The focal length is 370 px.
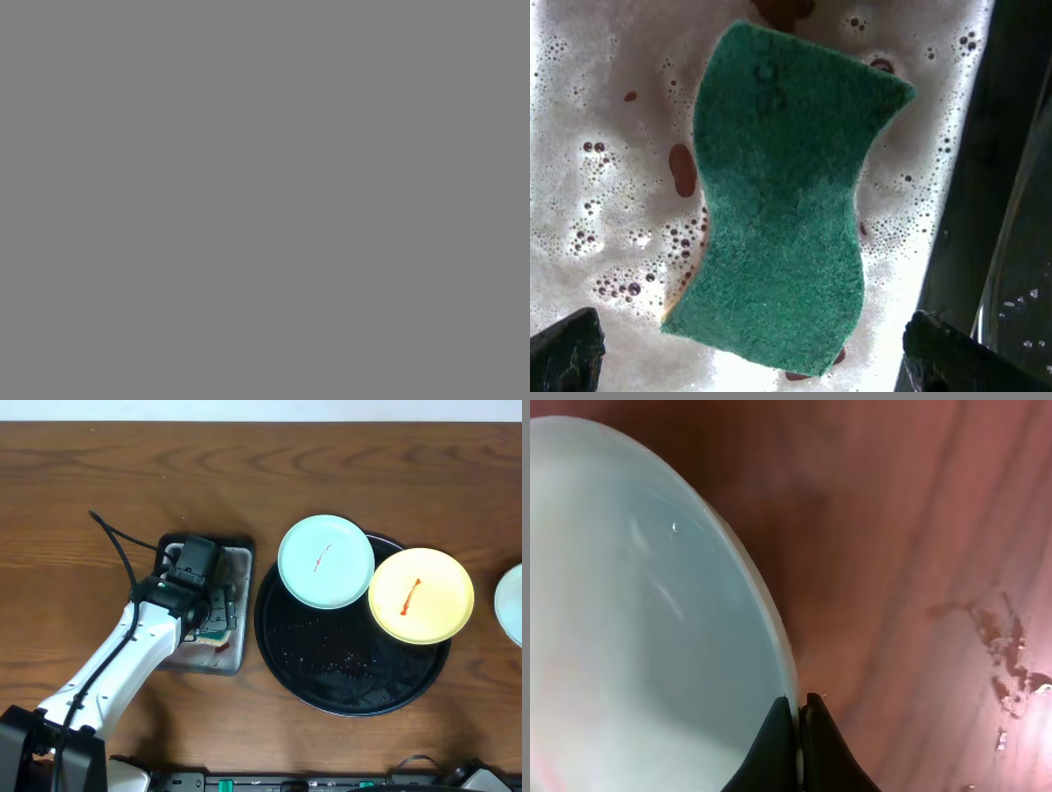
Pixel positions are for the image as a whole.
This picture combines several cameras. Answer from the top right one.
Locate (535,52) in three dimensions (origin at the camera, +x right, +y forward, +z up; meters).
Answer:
(-0.095, 0.128, 0.054)

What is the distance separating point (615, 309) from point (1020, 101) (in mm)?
170

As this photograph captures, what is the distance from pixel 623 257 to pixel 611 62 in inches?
2.99

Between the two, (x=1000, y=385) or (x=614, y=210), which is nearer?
(x=1000, y=385)

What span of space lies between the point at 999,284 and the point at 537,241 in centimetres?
19.7

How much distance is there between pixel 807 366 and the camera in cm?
14.2

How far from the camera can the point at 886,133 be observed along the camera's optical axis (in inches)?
5.88

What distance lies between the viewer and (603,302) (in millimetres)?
146

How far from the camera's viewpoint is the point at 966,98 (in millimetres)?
150

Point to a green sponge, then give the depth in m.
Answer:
(786,198), 0.130 m

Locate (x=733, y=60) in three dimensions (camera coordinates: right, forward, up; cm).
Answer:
(-1.9, 12.2, 4.5)

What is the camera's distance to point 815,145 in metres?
0.128

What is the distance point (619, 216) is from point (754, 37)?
3.33 inches

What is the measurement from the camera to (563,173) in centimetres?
13.6

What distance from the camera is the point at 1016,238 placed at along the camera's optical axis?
170mm

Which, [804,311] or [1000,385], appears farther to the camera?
[804,311]

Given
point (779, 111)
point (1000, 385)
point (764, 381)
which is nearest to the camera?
point (1000, 385)

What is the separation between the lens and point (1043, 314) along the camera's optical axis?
0.178 meters
